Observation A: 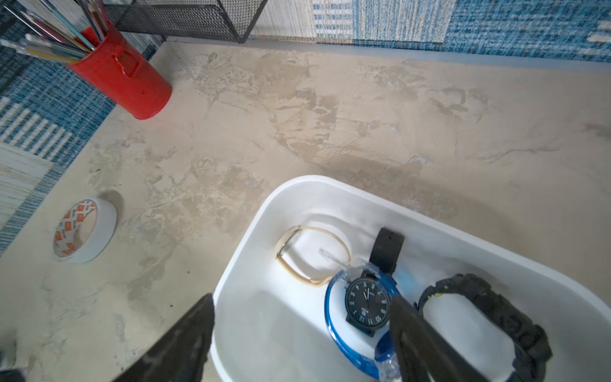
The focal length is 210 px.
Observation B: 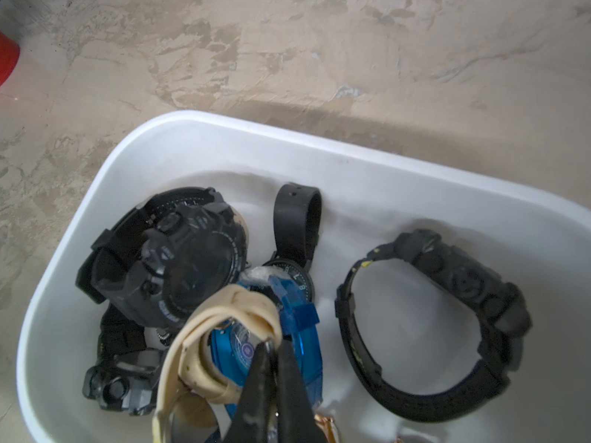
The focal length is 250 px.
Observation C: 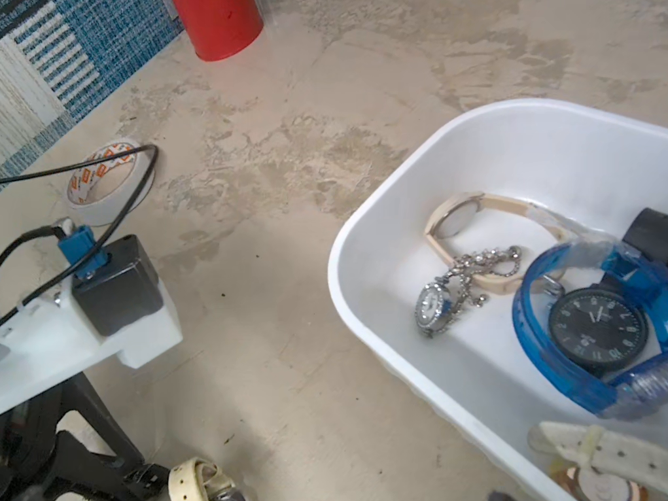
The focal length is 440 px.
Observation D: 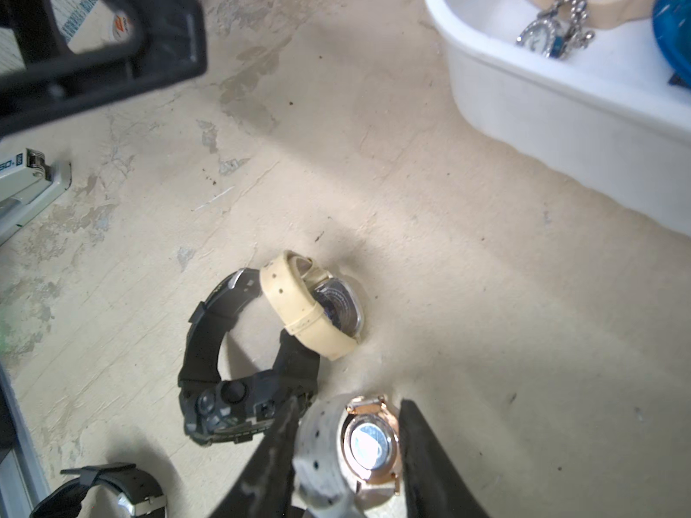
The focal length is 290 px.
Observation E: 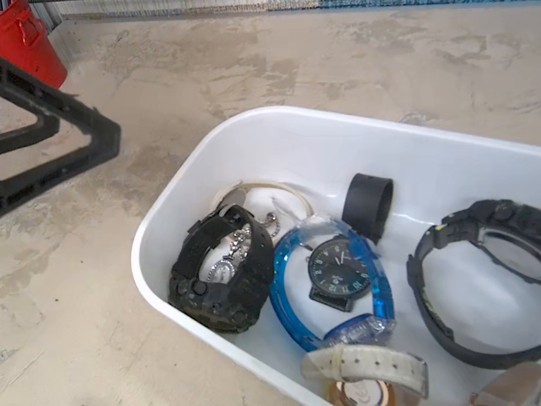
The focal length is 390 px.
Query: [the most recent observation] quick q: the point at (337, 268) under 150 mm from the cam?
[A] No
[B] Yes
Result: [A] No
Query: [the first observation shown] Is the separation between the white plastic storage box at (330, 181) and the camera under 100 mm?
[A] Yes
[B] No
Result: [B] No
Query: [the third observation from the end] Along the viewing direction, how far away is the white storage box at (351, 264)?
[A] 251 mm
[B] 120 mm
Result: [A] 251 mm
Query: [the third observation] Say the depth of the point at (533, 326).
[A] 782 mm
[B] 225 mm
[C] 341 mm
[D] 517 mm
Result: [B] 225 mm
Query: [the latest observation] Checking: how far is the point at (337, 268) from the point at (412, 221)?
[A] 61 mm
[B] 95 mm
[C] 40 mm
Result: [A] 61 mm
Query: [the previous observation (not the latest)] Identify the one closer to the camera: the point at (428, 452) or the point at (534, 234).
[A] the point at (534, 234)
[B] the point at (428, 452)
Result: [B] the point at (428, 452)
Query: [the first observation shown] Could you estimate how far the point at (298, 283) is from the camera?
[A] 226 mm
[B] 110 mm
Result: [A] 226 mm
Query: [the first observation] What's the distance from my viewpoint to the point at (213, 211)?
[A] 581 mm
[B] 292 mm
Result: [B] 292 mm
